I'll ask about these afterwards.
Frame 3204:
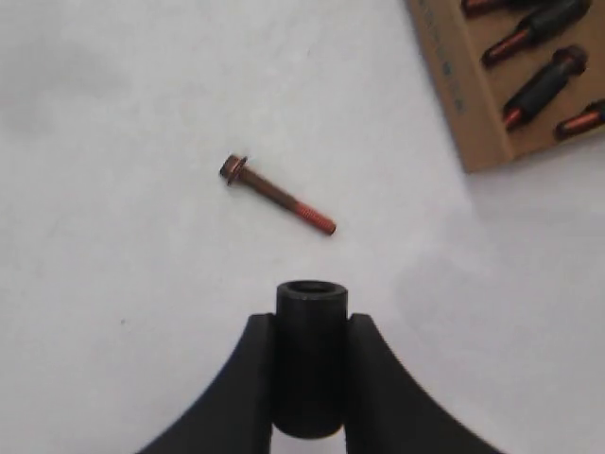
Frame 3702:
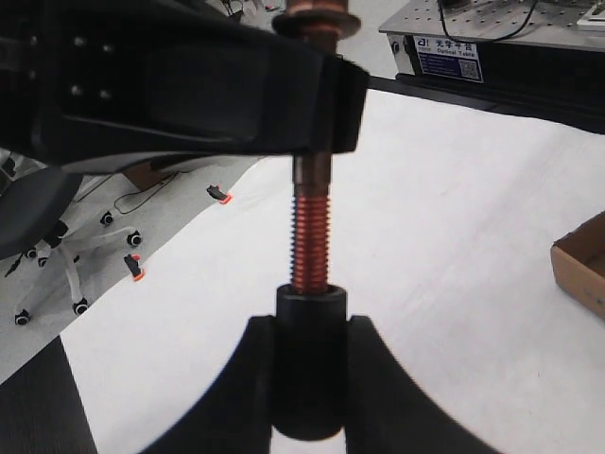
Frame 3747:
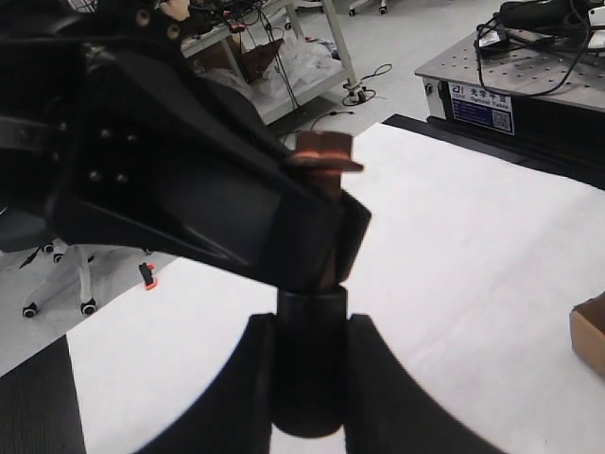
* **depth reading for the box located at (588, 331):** 36 cm
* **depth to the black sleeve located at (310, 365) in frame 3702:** 11 cm
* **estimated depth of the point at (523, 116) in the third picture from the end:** 29 cm
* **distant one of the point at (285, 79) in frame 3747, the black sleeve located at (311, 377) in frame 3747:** the point at (285, 79) in frame 3747
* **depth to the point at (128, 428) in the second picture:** 51 cm
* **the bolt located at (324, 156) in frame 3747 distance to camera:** 11 cm
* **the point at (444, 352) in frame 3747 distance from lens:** 45 cm
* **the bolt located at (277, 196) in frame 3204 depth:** 27 cm
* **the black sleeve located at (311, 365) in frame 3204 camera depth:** 10 cm
